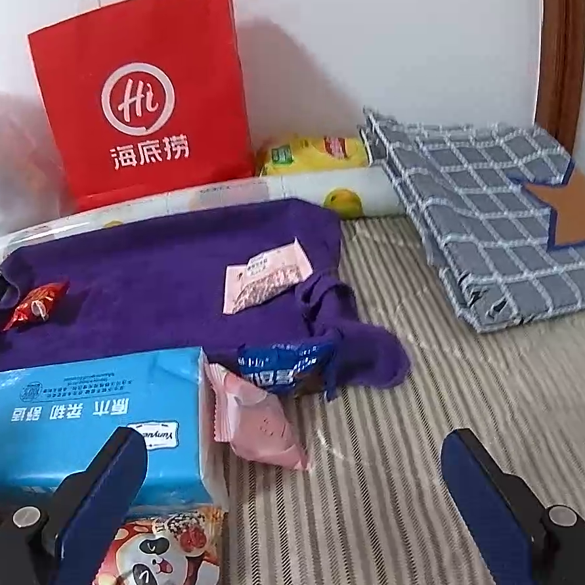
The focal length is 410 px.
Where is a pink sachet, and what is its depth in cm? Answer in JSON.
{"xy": [265, 274], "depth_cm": 32.6}
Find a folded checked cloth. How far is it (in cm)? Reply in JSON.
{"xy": [505, 213], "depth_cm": 36.4}
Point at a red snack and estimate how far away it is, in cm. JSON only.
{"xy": [37, 305], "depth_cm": 31.2}
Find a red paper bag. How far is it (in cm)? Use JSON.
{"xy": [144, 95], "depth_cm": 36.0}
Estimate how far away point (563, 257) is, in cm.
32.0
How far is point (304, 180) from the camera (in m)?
0.412
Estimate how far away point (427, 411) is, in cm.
25.0
